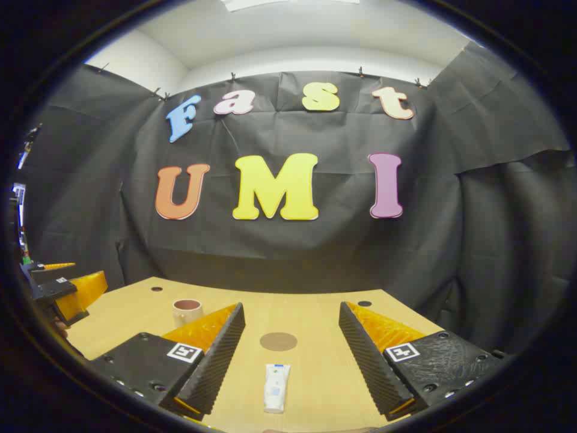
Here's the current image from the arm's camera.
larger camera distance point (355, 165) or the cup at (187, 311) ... Point (355, 165).
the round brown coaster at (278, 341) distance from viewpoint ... 37.9 centimetres.
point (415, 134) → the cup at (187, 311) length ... 112.9 centimetres.
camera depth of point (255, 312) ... 55.0 centimetres.
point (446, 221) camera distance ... 63.0 centimetres.
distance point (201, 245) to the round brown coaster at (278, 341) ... 58.2 centimetres.
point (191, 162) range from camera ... 88.1 centimetres.
